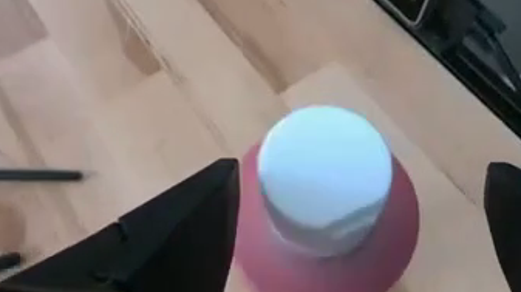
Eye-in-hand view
The pink paint bottle at (328, 215) and the white cap at (325, 156): distance? I need it in cm. 1.2 cm.
How much is the width of the white cap at (325, 156)? I need it in cm. 2.6 cm.
